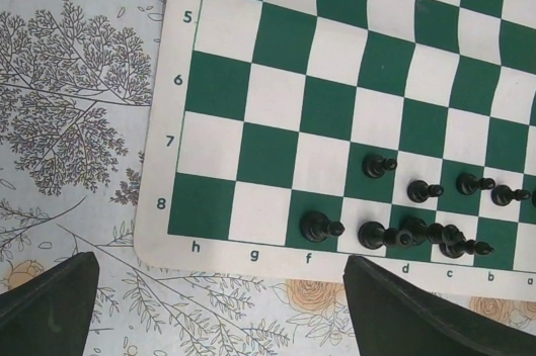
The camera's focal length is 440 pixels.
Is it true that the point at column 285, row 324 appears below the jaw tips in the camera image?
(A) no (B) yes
B
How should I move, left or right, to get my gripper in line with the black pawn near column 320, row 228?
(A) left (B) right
B
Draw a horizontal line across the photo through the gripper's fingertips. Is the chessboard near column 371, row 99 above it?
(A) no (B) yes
B
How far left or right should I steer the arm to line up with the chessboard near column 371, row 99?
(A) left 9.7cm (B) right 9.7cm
B
